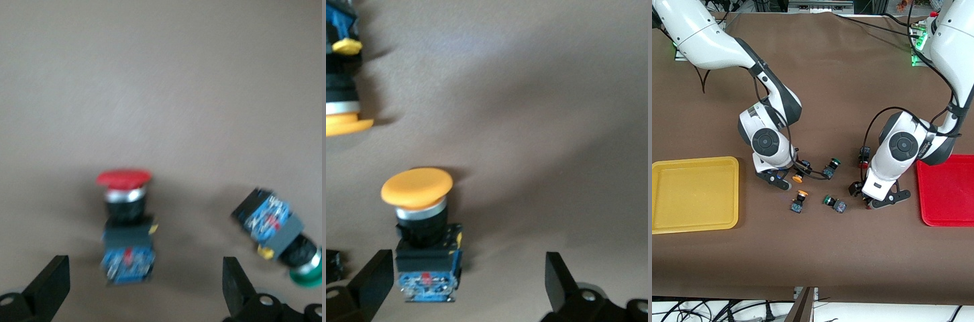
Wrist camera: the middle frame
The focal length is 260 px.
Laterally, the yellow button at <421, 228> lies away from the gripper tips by 0.03 m to the left.
